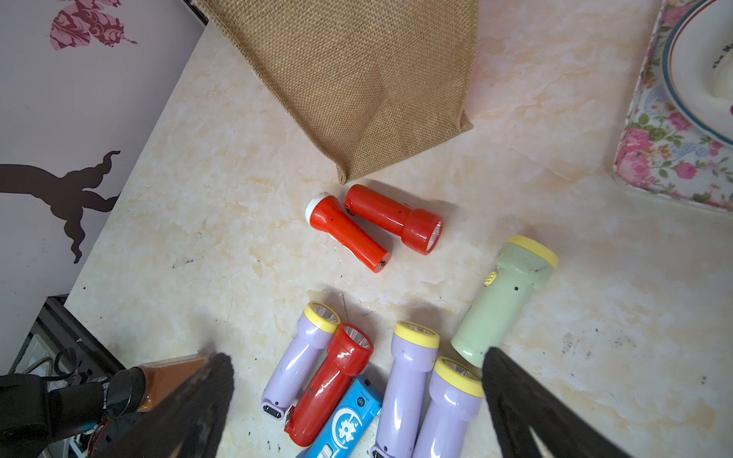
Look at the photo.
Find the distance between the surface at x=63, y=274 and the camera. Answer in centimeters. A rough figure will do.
57 centimeters.
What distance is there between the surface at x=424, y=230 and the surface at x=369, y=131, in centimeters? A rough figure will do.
13 centimeters.
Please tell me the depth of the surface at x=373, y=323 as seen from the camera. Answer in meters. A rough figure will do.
0.31 meters.
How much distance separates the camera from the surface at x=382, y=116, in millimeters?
299 millimeters.
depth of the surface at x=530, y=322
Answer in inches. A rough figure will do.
10 inches.
